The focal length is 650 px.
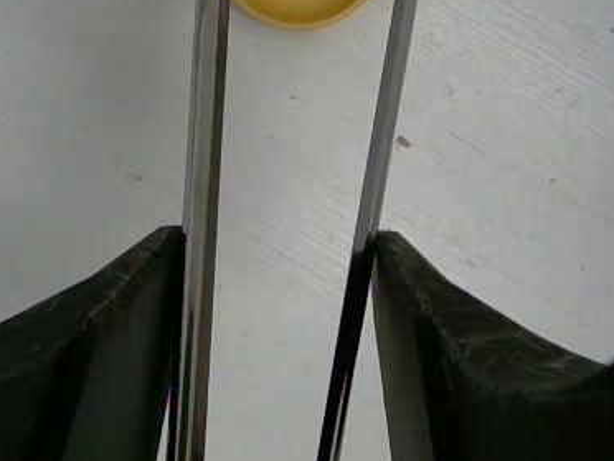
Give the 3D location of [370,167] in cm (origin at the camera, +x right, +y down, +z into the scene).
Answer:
(2.9, -2.8, 29.0)

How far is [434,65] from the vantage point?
0.276 meters

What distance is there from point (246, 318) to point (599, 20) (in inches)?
8.16

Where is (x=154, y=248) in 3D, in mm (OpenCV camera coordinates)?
(-30, 3, 130)

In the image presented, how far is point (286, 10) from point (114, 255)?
0.444 ft

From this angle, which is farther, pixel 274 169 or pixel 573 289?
pixel 573 289

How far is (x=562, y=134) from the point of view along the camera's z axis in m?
0.288

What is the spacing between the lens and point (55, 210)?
0.292m

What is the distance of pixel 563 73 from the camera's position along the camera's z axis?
279 mm

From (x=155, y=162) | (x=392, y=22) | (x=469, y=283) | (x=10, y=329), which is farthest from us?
(x=469, y=283)

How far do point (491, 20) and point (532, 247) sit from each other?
0.106 m

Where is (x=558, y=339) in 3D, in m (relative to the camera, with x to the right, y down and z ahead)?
(0.123, 0.053, 0.322)

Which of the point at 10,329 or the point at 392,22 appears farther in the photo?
the point at 392,22

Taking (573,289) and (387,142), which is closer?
(387,142)

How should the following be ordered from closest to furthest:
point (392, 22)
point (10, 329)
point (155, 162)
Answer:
point (10, 329)
point (392, 22)
point (155, 162)

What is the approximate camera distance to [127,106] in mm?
277

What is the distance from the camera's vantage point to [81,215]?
294 mm

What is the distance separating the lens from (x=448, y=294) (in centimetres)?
10.3

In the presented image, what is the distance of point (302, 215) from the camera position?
0.297 m

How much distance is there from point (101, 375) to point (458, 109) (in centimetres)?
22.5

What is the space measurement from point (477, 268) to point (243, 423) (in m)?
0.139

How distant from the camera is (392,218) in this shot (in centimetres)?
29.9

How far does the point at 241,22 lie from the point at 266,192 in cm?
7.5
